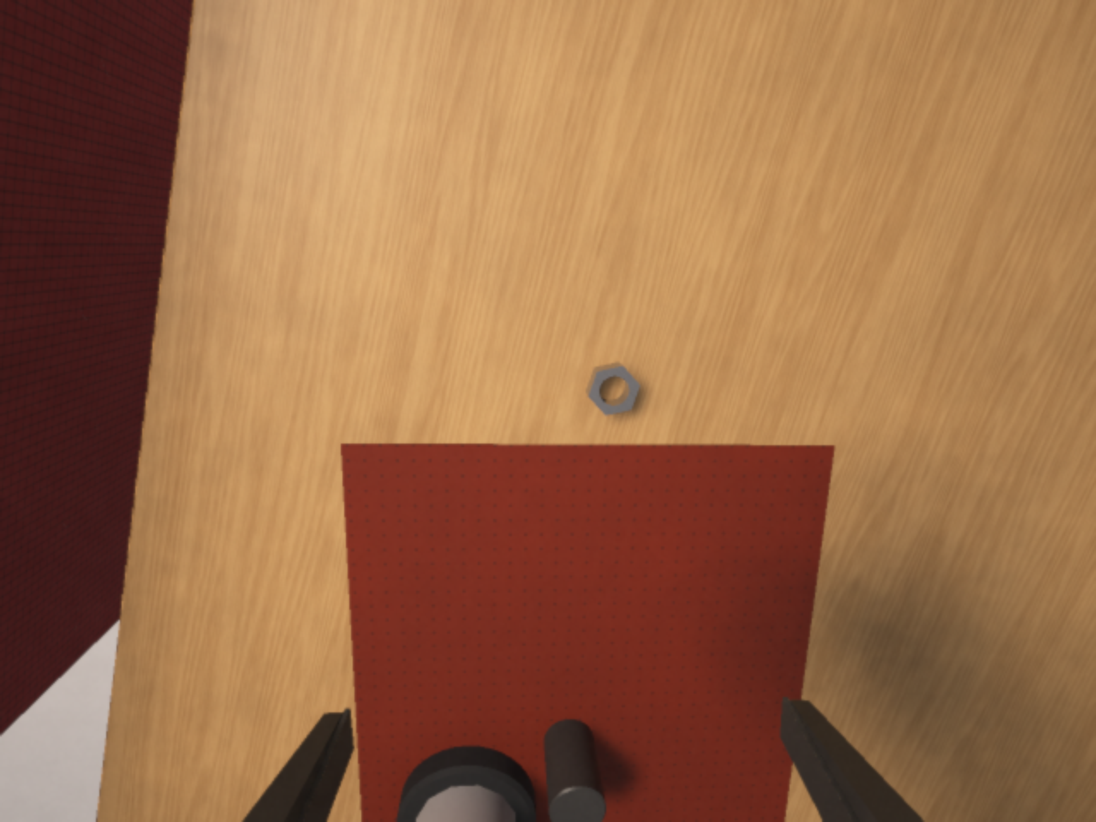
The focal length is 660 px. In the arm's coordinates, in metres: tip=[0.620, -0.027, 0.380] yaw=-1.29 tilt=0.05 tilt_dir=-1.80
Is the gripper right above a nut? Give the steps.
Nut: at (620, 401)
Spot straight below the gripper: (522, 375)
Gap right in the image: about 0.055 m
Gap up in the image: about -0.015 m
Image right, in the arm's axes = (cos(yaw), sin(yaw)) = (cos(-1.29), sin(-1.29)) = (0.277, -0.961)
Image up, in the arm's axes = (-sin(yaw), cos(yaw)) = (0.961, 0.277)
Move = gap right * image right + gap up * image up = 0.055 * (0.277, -0.961) + (-0.015) * (0.961, 0.277) = (0.001, -0.057) m
Goal = tip + move = (0.620, -0.027) + (0.001, -0.057) = (0.621, -0.084) m
Length of the move = sqrt(0.001^2 + (-0.057)^2) = 0.057 m
Lined up (within 0.02 m)? 0.057 >= 0.02, so no
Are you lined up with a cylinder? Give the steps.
Cylinder: at (572, 773)
Spot straight below the gripper: (522, 375)
Gap right in the image: about 0.021 m
Gap up in the image: about -0.229 m
Image right, in the arm's axes = (cos(yaw), sin(yaw)) = (cos(-1.29), sin(-1.29)) = (0.277, -0.961)
Image up, in the arm's axes = (-sin(yaw), cos(yaw)) = (0.961, 0.277)
Move = gap right * image right + gap up * image up = 0.021 * (0.277, -0.961) + (-0.229) * (0.961, 0.277) = (-0.214, -0.084) m
Goal = tip + move = (0.620, -0.027) + (-0.214, -0.084) = (0.406, -0.111) m
Length of the move = sqrt((-0.214)^2 + (-0.084)^2) = 0.230 m
Lined up (within 0.02 m)? 0.230 >= 0.02, so no
